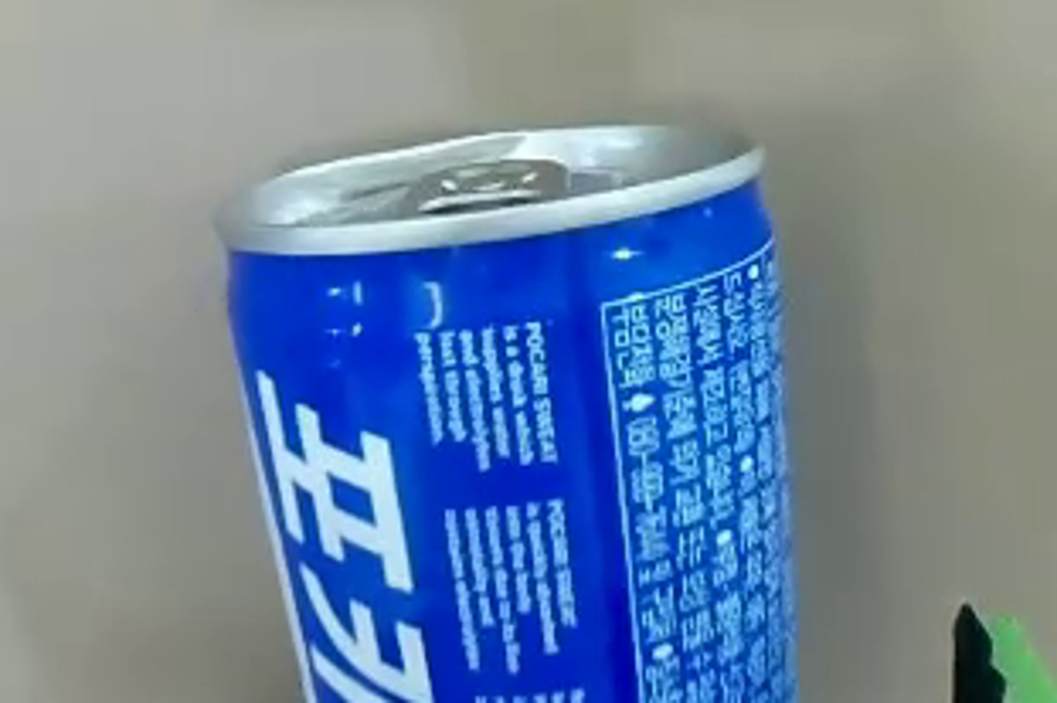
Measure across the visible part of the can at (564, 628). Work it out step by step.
Physical span ≈ 4.6 cm
Edges: (300, 666), (788, 597)
Span in pixels = √((788 - 300)² + (666 - 597)²) = 493 px
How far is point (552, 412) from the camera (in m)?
0.095
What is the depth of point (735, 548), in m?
0.106
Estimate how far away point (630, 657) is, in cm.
10.2
